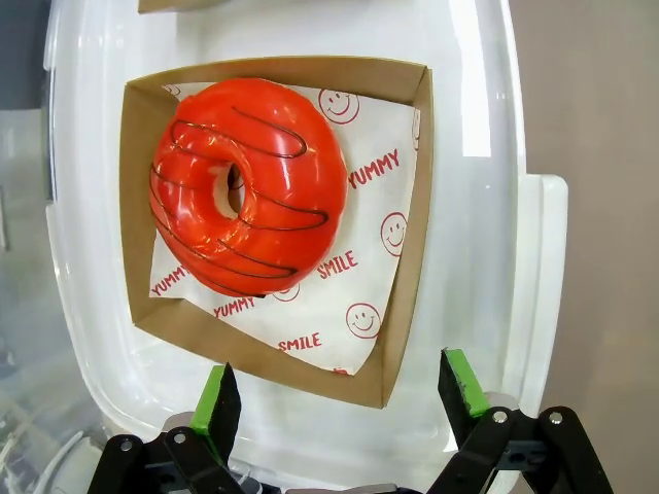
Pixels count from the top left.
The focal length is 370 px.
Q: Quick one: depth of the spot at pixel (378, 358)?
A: approx. 16.0 cm
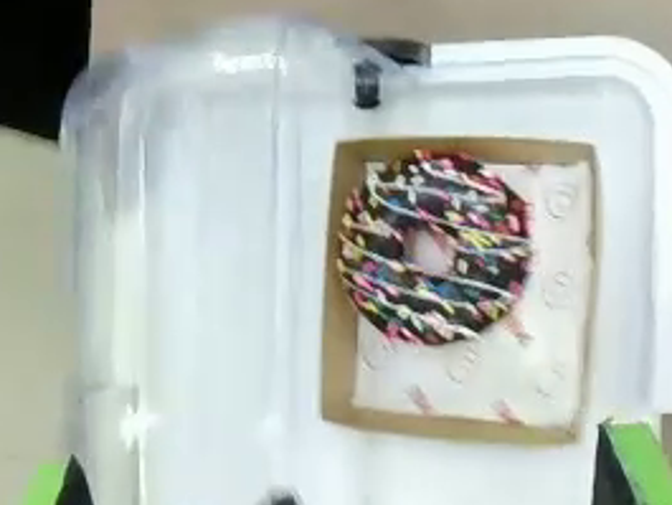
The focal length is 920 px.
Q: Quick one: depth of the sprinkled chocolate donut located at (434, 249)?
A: approx. 43.6 cm
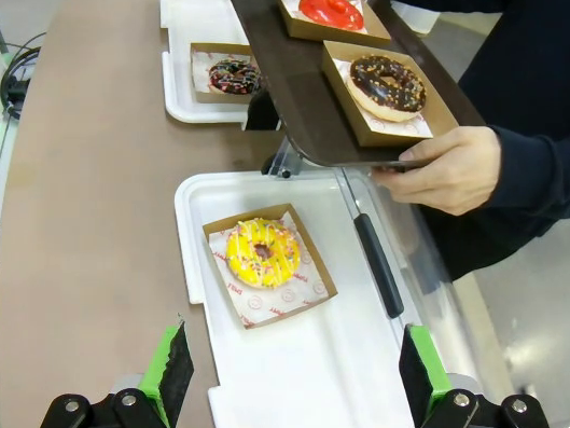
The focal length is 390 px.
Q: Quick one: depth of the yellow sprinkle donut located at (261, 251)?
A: approx. 48.2 cm
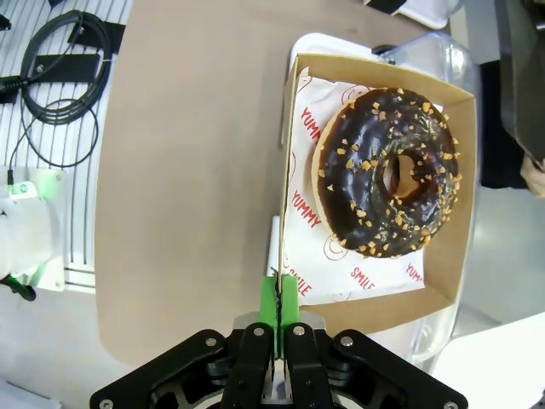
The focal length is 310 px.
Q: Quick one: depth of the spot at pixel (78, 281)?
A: approx. 52.3 cm
